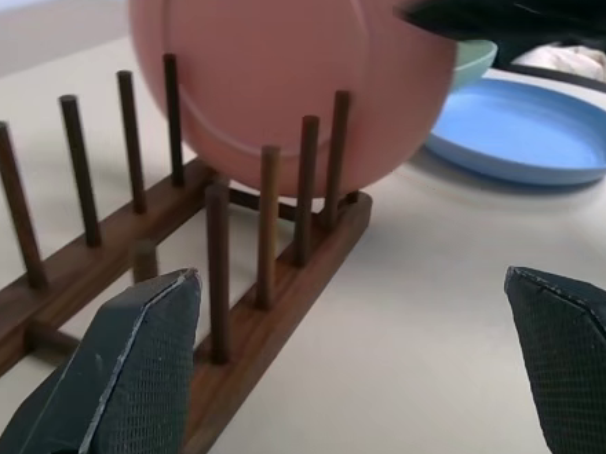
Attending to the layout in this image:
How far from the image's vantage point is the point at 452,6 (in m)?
0.23

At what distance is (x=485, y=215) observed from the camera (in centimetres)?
36.3

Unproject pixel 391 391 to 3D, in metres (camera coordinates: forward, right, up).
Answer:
(0.231, 0.038, -0.071)

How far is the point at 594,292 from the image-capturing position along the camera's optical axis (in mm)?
82

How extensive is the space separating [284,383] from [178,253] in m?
0.11

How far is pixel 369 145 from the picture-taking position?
0.28 m

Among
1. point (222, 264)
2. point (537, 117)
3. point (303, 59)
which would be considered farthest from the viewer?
point (537, 117)

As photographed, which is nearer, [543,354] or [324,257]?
[543,354]

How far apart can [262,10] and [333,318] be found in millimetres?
157

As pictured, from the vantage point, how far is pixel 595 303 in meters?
0.08

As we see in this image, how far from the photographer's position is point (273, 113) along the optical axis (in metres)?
0.30

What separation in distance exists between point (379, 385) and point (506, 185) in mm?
230

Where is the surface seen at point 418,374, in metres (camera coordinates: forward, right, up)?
(0.240, 0.051, -0.066)

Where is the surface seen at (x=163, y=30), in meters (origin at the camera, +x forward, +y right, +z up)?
(0.297, -0.076, 0.107)

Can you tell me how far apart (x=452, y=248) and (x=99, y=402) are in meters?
0.29

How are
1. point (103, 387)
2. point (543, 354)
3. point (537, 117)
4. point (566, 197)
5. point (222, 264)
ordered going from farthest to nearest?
point (537, 117), point (566, 197), point (222, 264), point (543, 354), point (103, 387)

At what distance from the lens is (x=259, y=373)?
8.94 inches

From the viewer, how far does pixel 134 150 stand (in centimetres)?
28.2

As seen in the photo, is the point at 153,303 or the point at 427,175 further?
the point at 427,175

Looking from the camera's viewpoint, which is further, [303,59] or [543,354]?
[303,59]

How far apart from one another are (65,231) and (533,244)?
0.926ft

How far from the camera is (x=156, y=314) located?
0.08m

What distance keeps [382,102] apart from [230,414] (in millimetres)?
161
